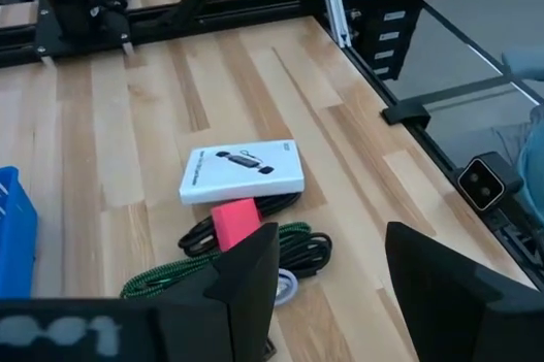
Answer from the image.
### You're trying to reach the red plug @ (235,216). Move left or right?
Left.

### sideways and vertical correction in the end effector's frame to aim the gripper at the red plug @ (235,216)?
2.7 in to the left; 2.7 in down.

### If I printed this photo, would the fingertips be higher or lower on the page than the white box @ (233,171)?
Lower.

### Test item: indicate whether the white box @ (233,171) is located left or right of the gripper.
Left.

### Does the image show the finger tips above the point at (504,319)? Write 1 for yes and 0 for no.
1.

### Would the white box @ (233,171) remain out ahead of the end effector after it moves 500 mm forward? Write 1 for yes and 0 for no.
0

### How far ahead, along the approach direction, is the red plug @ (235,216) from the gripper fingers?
6.1 in.

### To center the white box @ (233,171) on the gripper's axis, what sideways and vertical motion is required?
3.2 in to the left; 2.0 in down.

